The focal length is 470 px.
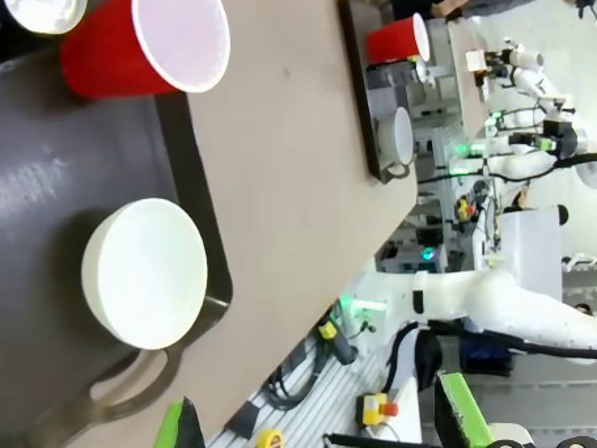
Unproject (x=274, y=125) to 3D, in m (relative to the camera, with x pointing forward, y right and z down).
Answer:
(0.639, -0.033, -0.135)

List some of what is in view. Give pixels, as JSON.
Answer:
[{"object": "cup", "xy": [155, 34]}]

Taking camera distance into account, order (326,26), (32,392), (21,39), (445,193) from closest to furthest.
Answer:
(21,39)
(32,392)
(326,26)
(445,193)

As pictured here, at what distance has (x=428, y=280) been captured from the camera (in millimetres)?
1105

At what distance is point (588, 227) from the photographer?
3769 millimetres

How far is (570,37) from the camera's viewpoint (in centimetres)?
372.7

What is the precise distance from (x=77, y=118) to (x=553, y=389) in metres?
4.33

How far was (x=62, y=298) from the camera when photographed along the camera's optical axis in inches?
13.03

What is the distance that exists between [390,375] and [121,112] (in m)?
1.24

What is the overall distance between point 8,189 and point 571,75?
4.71 m

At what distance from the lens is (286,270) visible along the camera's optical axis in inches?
24.98

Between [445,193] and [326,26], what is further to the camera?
[445,193]

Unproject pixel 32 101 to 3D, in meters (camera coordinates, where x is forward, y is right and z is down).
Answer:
(0.307, -0.198, -0.091)

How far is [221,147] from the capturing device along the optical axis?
1.757 feet

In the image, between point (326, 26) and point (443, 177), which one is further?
point (443, 177)

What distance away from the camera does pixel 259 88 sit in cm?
61.2

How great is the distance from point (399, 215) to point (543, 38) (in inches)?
151.94

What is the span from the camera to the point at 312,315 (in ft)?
2.25
